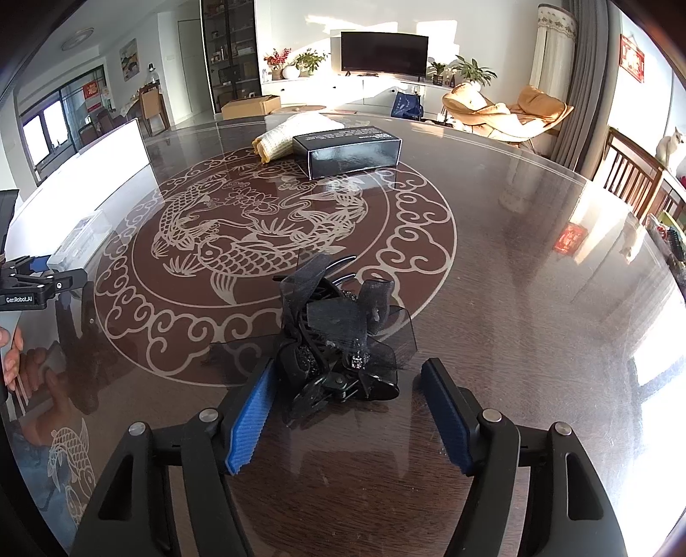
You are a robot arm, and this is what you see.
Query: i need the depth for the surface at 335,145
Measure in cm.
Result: 22.1 centimetres from the camera.
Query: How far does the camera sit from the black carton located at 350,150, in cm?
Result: 22.8 centimetres.
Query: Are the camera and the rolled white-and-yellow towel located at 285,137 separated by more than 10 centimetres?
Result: Yes
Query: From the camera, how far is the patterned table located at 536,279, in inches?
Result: Roughly 6.4 inches from the viewpoint.
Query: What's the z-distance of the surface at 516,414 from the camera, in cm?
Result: Close to 10.5 centimetres.
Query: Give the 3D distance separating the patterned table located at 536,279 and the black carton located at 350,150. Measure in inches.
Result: Around 7.9 inches.
